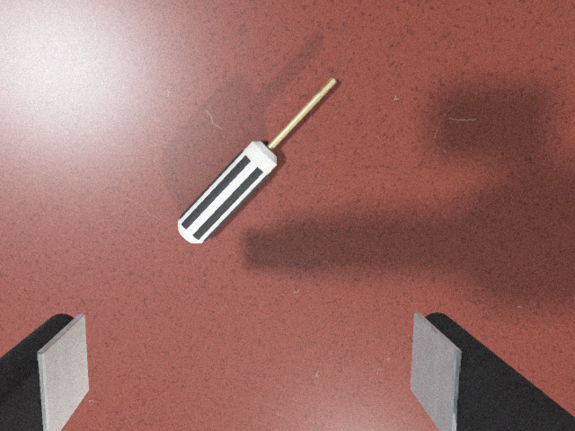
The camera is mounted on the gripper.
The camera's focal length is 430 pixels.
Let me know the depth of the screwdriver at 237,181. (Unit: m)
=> 0.216
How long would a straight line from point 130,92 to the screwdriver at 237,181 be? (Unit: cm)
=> 7.2
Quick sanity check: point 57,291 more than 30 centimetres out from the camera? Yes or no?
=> No.
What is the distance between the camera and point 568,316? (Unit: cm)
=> 27.8
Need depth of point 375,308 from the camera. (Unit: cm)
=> 26.4
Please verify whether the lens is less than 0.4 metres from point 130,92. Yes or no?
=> Yes.
